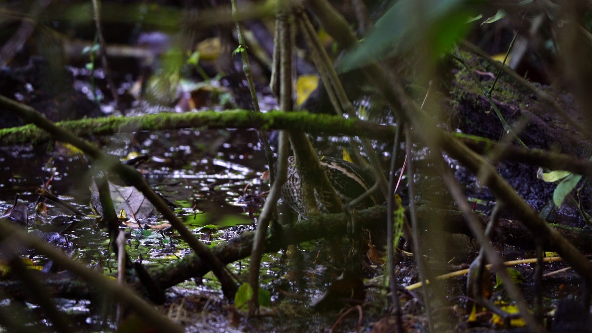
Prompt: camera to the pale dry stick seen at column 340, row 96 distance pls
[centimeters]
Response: 114.1 cm

